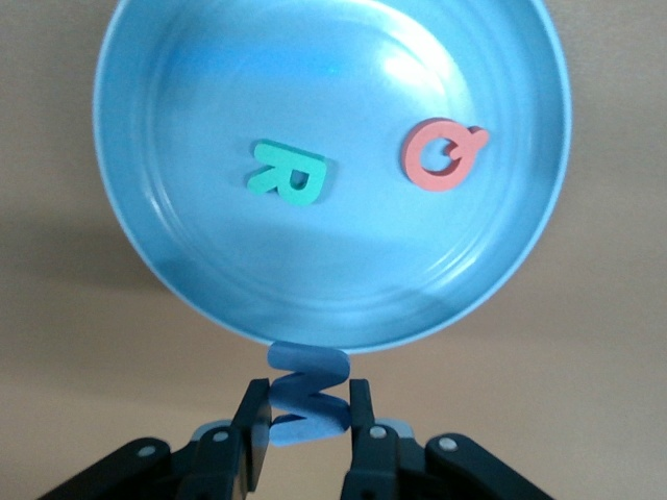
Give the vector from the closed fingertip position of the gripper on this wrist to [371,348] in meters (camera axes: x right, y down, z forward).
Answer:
(0.030, -0.008, 0.051)

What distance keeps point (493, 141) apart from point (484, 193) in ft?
0.079

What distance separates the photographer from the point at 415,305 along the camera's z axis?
0.214m

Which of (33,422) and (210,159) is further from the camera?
(33,422)

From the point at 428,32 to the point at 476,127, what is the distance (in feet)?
0.147

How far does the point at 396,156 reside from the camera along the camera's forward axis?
0.611ft

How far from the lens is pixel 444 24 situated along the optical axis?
15.7cm

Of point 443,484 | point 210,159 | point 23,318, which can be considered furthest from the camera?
point 23,318

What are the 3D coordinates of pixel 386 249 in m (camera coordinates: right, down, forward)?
(0.026, -0.001, 0.208)

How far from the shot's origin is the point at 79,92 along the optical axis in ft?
0.590

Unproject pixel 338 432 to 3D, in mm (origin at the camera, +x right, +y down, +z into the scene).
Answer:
(1, 69, 152)

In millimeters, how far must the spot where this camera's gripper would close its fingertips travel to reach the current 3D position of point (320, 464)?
173

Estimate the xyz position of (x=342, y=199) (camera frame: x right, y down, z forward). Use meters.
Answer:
(0.003, -0.025, 0.196)

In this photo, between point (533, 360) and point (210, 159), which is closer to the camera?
point (210, 159)

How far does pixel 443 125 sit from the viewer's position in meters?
0.175

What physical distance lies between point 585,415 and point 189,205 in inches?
11.34

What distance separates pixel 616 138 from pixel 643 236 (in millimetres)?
59

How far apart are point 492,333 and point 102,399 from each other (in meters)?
0.262

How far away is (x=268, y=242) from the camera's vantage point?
0.207m

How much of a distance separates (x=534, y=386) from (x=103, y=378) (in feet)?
0.930

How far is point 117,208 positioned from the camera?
178 mm

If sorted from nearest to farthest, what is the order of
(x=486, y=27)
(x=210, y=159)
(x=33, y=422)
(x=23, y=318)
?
(x=486, y=27)
(x=210, y=159)
(x=23, y=318)
(x=33, y=422)

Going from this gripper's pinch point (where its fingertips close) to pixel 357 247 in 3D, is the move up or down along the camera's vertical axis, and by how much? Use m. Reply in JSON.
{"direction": "up", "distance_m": 0.062}

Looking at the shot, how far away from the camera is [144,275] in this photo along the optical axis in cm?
22.6

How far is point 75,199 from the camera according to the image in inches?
8.06

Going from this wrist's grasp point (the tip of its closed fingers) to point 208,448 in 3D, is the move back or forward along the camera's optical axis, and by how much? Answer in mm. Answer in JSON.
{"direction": "back", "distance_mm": 54}
